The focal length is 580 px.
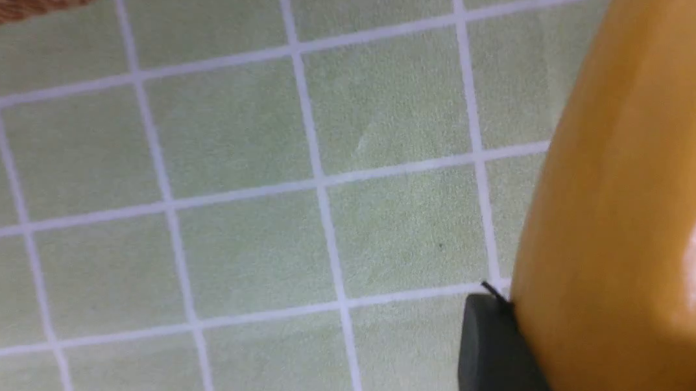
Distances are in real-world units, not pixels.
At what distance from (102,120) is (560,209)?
13.9cm

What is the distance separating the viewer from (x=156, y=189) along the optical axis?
17.9 cm

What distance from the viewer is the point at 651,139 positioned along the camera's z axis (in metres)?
0.08

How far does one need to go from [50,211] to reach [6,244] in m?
0.02

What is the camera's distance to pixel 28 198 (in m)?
0.18

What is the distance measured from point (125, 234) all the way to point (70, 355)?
0.04m

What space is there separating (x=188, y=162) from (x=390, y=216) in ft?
0.21

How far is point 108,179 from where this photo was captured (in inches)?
7.04

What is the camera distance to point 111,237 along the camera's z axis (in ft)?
0.60

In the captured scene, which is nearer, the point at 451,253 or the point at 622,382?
the point at 622,382

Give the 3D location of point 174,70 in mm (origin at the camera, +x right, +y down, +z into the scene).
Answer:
(-51, -37, 173)

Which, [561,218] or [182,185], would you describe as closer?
[561,218]

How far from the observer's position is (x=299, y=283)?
18.1 centimetres

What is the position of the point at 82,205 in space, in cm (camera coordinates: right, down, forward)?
(-8.1, 0.3, 18.0)

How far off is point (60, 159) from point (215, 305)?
6.4 centimetres

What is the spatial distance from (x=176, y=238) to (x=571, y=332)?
0.423 feet

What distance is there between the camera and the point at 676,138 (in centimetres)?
7.9

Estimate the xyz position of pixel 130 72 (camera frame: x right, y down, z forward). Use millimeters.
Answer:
(-64, -36, 174)

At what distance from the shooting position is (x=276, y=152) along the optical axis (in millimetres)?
176

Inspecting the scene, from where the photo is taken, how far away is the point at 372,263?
180mm
